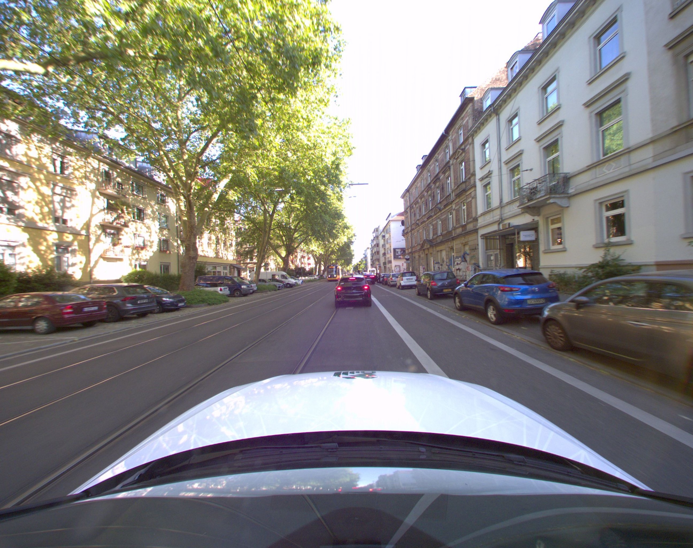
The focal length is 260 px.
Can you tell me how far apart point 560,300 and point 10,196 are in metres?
29.1

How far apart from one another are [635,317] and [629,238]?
901 cm

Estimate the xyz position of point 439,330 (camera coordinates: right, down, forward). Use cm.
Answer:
(235, 152, 693)

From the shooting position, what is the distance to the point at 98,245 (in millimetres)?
22353

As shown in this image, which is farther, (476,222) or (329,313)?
(476,222)

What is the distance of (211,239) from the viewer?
4058 cm

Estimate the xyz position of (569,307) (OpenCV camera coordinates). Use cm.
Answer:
(397, 64, 473)

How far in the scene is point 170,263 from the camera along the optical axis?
31067 millimetres

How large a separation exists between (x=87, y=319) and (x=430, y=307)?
1326cm

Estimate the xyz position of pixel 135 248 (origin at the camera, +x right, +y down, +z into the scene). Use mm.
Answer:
(-21734, -2396, 26115)

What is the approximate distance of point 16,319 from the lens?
8.83m

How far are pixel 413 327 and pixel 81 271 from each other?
88.7 ft

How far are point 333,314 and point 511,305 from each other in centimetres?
578

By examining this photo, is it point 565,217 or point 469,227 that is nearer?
point 565,217

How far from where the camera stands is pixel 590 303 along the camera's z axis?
4.38m

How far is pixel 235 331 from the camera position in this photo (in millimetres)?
7400

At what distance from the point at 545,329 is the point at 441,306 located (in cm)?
605

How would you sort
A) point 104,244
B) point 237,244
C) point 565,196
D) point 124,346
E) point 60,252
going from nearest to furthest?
point 124,346, point 565,196, point 60,252, point 104,244, point 237,244

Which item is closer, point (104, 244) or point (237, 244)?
point (104, 244)

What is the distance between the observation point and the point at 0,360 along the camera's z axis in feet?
19.9

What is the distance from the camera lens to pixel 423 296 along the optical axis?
15423 mm

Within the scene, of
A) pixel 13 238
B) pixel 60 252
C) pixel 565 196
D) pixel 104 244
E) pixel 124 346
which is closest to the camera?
pixel 124 346

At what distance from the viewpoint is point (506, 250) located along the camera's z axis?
17.4 meters
